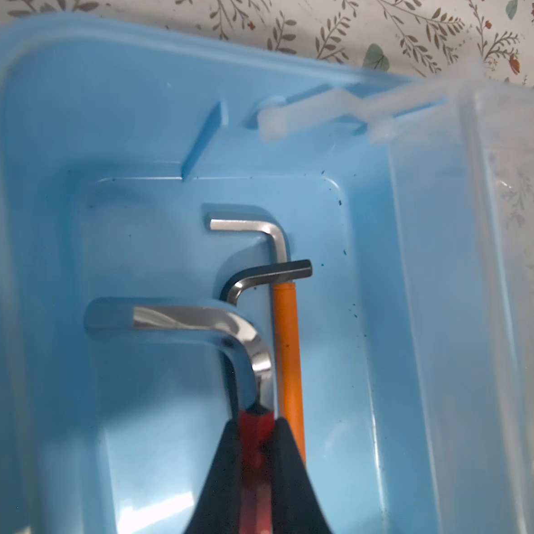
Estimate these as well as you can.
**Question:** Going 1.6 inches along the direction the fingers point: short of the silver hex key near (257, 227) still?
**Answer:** Yes

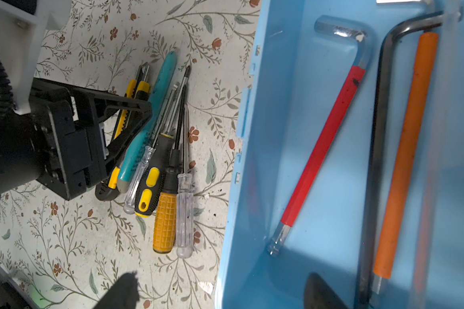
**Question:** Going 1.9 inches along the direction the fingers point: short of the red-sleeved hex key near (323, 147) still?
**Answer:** Yes

